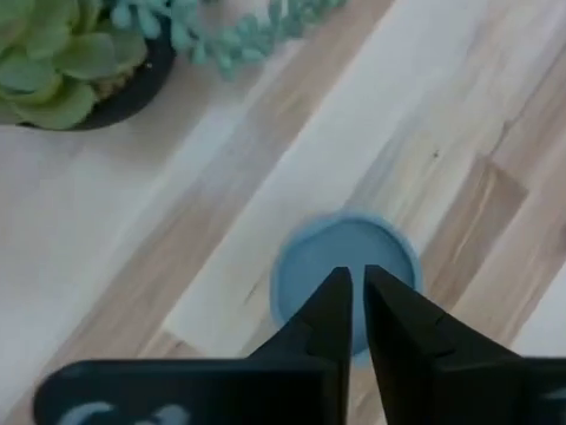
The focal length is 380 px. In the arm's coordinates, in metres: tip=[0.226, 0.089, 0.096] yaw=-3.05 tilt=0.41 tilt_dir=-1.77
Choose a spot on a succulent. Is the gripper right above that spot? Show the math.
Succulent: at (32, 51)
Spot straight below the gripper: (316, 258)
Gap right in the picture ≈ -0.105 m
Gap up in the picture ≈ 0.075 m
Picture right, in the arm's axes = (cos(yaw), sin(yaw)) = (cos(-3.05), sin(-3.05)) = (-0.996, -0.091)
Picture up, in the arm's axes = (-sin(yaw), cos(yaw)) = (0.091, -0.996)
Move = gap right · picture right + gap up · picture up = -0.105 · (-0.996, -0.091) + 0.075 · (0.091, -0.996) = (0.111, -0.065) m
New position = tip + move = (0.226, 0.089) + (0.111, -0.065) = (0.337, 0.024) m
Distance to move = √(0.111² + (-0.065)²) = 0.129 m
Lined up (within 0.02 m)? 0.129 ≥ 0.02, so no
